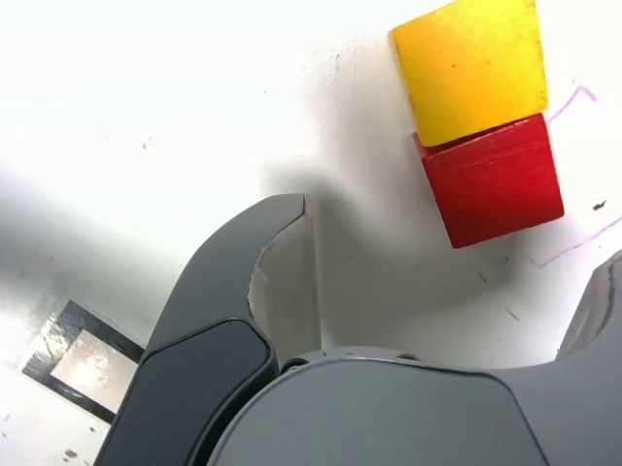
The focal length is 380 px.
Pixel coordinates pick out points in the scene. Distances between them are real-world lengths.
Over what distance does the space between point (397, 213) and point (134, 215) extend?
0.143 m

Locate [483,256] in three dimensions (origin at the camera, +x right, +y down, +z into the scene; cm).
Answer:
(8.9, 1.2, 19.3)

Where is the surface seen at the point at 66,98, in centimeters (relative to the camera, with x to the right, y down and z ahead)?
(-11.8, -6.6, 18.4)

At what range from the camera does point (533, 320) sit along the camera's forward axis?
206 millimetres

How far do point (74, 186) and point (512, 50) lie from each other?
0.705 feet

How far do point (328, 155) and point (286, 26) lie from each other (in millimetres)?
57

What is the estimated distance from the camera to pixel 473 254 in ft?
0.632

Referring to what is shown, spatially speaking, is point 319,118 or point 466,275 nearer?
point 319,118

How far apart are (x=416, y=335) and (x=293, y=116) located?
5.62 inches

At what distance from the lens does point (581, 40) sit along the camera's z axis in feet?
0.471

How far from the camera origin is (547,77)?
0.495 ft

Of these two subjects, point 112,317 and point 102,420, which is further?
point 102,420

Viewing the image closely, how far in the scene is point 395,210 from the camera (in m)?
0.187

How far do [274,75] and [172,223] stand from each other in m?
0.099

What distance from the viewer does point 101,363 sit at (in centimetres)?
27.8

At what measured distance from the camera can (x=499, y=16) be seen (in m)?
0.111

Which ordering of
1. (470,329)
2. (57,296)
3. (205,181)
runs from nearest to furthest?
(205,181), (470,329), (57,296)

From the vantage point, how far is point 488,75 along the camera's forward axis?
0.118 meters

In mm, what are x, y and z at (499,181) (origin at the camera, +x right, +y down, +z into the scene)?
(68, -19, 134)

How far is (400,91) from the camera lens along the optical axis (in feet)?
0.529

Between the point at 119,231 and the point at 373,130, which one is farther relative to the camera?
the point at 119,231

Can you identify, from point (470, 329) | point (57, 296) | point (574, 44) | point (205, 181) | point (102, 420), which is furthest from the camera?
point (102, 420)
